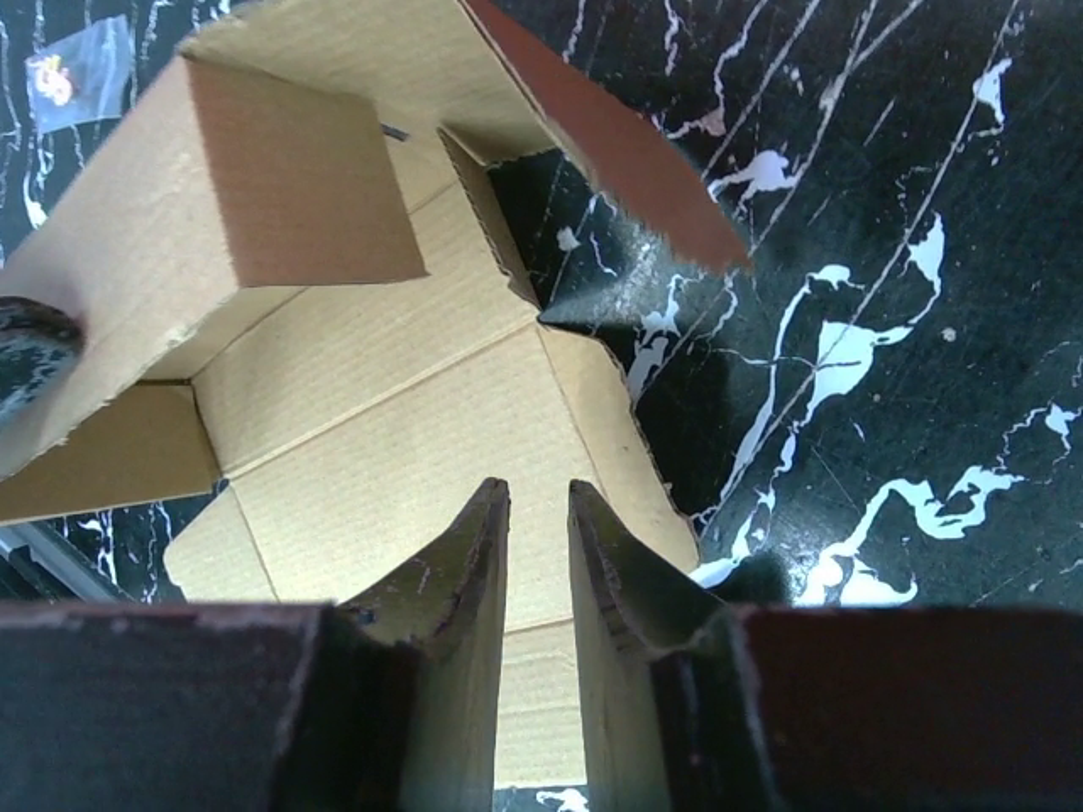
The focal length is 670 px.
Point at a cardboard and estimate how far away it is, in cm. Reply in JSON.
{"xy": [230, 207], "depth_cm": 11.6}
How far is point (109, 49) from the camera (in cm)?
26.8
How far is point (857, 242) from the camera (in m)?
0.153
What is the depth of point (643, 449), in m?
0.188
